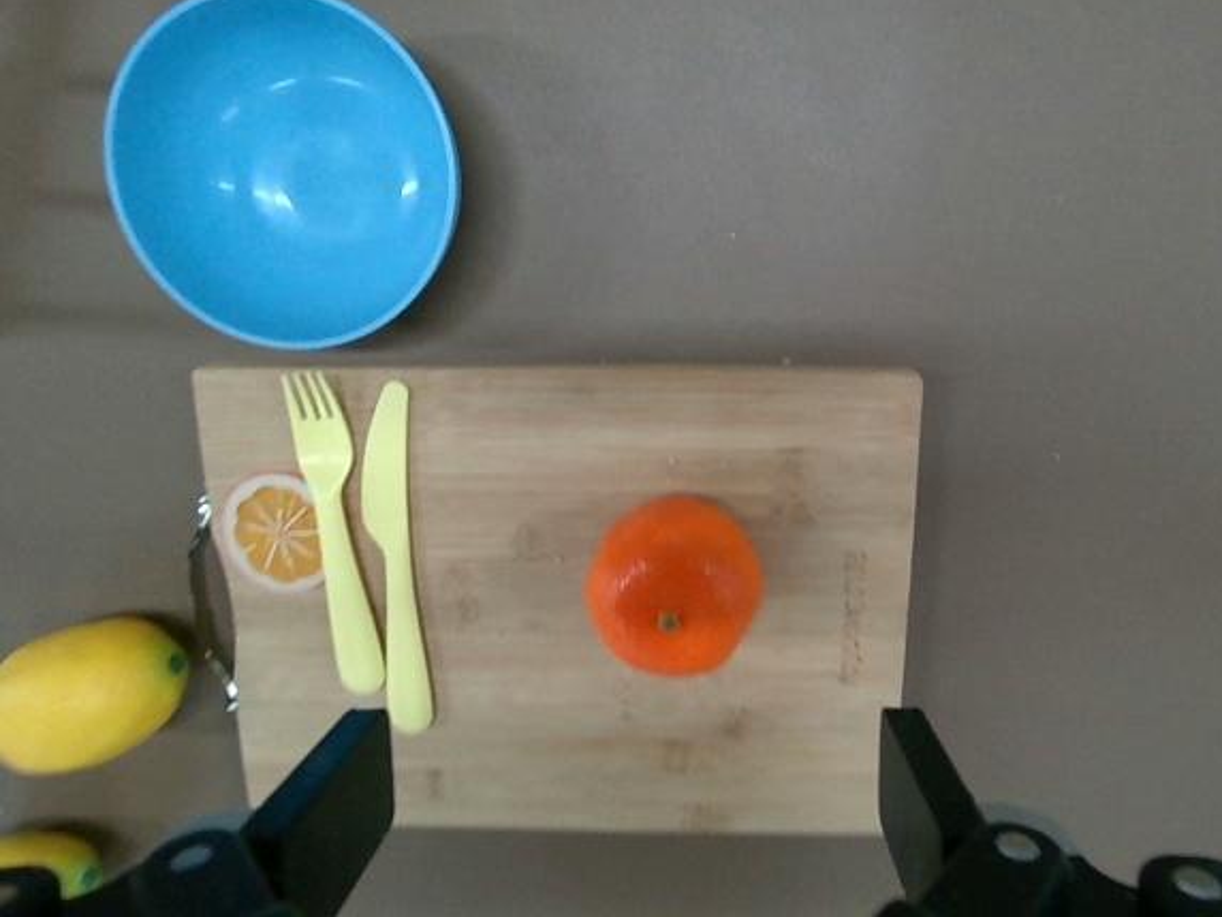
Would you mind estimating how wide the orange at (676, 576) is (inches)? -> ~3 in
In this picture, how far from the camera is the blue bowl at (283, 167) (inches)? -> ~14 in
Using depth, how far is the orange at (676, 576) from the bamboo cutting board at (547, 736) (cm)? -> ~14 cm
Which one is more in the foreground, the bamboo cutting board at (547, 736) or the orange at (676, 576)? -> The orange
